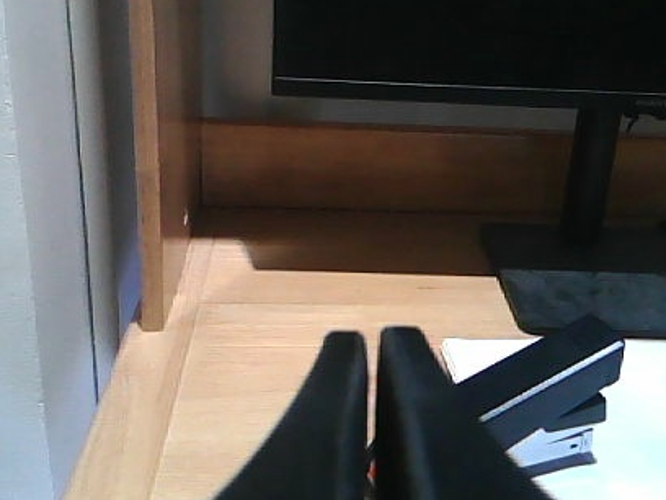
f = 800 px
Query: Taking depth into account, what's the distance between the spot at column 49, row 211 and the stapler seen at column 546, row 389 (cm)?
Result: ~34.5 cm
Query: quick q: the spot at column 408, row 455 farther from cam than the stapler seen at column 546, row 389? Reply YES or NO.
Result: NO
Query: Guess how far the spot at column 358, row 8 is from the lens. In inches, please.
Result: 20.5 in from the camera.
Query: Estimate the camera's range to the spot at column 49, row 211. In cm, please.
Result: Roughly 55.2 cm from the viewpoint.
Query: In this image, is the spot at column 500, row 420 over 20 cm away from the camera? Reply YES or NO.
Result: YES
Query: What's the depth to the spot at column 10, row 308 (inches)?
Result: Somewhere near 21.3 in.
